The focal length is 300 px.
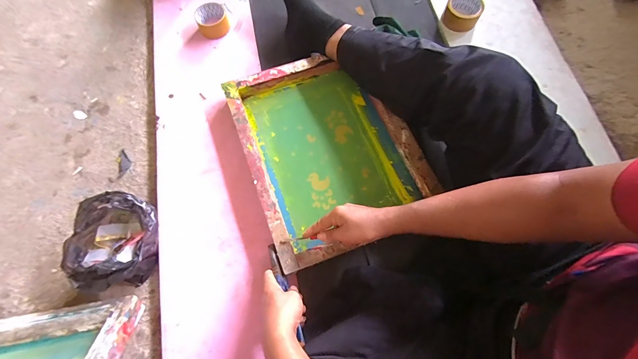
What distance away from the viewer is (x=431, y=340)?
1.638 feet

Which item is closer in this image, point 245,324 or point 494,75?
point 494,75

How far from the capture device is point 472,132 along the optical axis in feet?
1.677

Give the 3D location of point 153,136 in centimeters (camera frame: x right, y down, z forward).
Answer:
(-39.7, -10.4, 71.4)

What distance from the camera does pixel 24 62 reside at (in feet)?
2.521

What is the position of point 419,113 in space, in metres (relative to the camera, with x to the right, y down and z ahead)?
(0.190, -0.124, 0.561)

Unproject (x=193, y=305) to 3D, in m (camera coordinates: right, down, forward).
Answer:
(-0.246, 0.246, 0.581)

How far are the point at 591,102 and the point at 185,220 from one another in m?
0.998

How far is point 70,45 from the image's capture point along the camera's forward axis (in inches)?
31.10

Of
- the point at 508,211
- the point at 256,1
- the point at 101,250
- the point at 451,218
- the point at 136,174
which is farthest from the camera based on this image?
the point at 256,1

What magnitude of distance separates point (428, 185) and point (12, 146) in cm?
94.7

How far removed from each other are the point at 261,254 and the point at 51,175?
52.3cm

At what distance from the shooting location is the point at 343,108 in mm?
712

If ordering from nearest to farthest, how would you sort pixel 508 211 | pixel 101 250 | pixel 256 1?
pixel 508 211 < pixel 101 250 < pixel 256 1

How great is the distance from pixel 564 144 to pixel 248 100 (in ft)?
2.063

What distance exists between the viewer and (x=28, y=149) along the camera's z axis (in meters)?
0.691

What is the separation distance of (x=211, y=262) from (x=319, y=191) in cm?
26.6

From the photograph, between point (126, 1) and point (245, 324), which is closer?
point (245, 324)

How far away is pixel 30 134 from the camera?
703 millimetres

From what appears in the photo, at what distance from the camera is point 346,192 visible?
64.9cm

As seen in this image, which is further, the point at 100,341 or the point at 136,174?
the point at 136,174

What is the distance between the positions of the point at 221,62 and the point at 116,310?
0.593 meters

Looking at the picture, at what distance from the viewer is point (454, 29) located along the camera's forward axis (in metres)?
0.783
